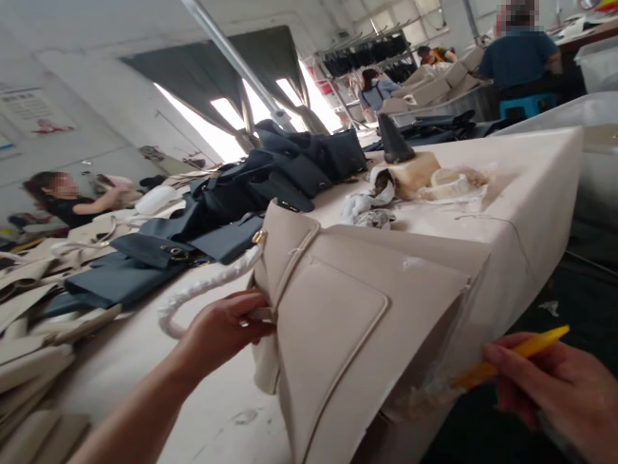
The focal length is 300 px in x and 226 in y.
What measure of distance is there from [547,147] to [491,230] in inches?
14.52

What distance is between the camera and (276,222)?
0.37 meters

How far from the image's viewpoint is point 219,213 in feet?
3.52

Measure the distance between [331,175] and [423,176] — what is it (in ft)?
1.69

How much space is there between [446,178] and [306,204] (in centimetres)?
47.7

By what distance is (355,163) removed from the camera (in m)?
0.98

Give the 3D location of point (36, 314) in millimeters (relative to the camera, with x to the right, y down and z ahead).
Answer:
(-730, 285, 1042)

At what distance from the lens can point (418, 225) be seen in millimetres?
545

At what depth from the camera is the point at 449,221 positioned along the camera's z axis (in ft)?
1.68

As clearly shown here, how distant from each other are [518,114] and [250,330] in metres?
3.03

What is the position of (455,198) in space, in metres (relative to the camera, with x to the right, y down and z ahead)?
(0.291, -0.088, 0.557)

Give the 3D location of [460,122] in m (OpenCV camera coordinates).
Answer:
(0.672, -0.649, 1.188)

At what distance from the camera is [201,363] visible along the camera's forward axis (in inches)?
12.73

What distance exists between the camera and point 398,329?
0.737ft

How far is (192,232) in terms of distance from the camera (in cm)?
105.7

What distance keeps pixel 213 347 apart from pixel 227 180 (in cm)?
77.4

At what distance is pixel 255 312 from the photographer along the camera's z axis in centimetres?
36.2
